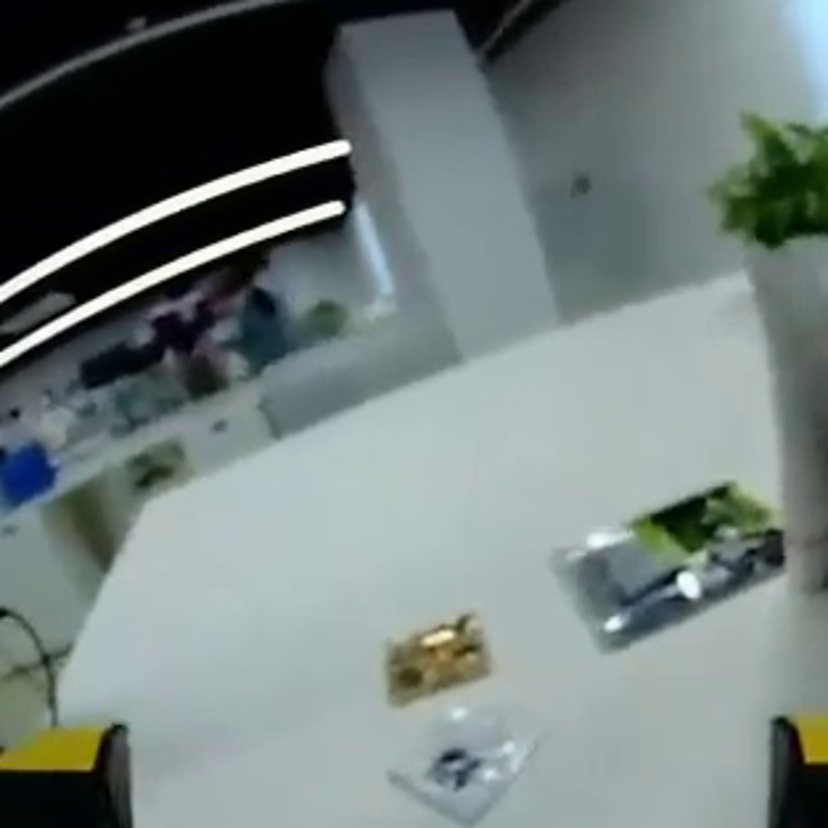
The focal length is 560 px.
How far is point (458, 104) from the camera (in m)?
2.457
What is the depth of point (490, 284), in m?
2.815
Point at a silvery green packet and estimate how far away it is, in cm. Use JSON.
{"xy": [673, 559], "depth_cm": 34.2}
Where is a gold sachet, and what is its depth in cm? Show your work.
Position in the image: (432, 657)
Edges: (388, 675), (485, 641)
Span in the image = sqrt((485 - 388)**2 + (675 - 641)**2) = 103 px
True span ~ 6.5 cm
Depth = focal length * true span / span in the image = 560 * 6.5 / 103 = 35.3 cm
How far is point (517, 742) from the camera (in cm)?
25.8
